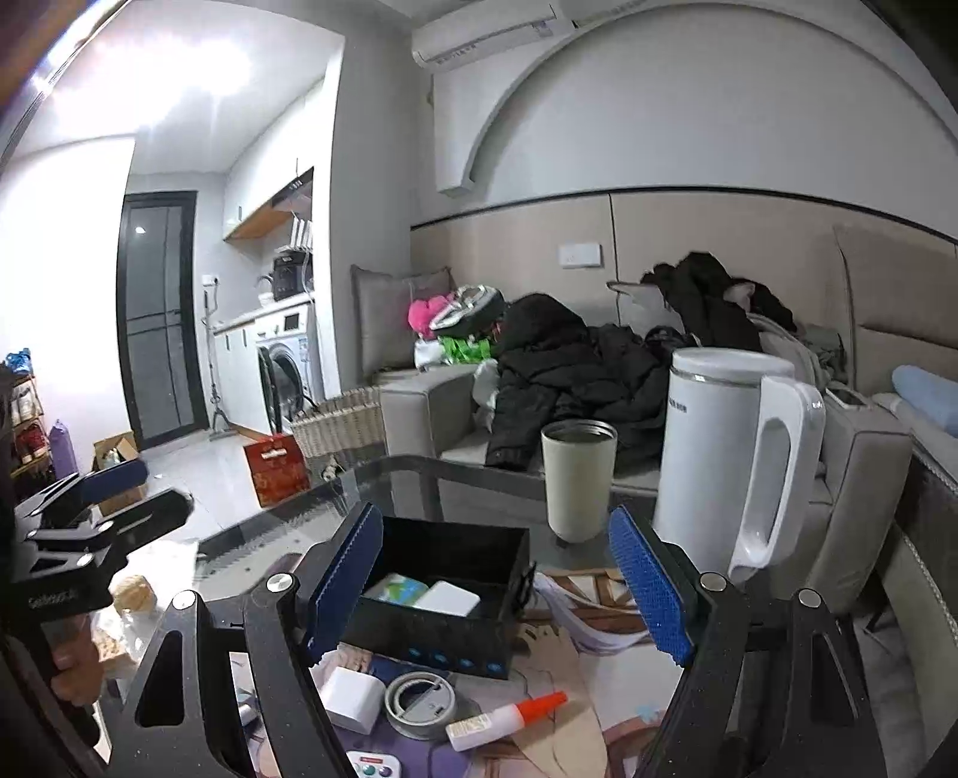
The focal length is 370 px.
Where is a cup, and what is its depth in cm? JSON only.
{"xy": [578, 482], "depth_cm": 38.1}
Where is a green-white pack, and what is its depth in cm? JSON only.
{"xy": [399, 588], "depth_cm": 30.9}
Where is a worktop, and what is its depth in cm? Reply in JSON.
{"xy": [384, 479], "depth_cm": 66.1}
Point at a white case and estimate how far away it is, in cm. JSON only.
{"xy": [449, 599], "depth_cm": 28.9}
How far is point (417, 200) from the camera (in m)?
1.676
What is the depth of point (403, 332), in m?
1.511
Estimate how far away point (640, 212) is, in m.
1.183
